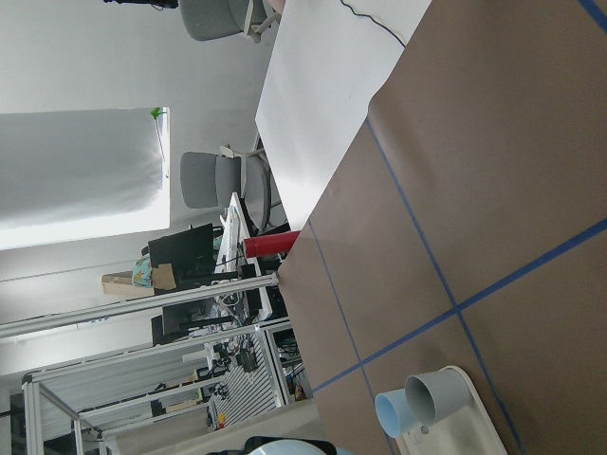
Looking through the camera, the cup at pixel (437, 393) is about 64.9 cm away.
The longest visible dimension of the cup at pixel (437, 393) is 9.6 cm.
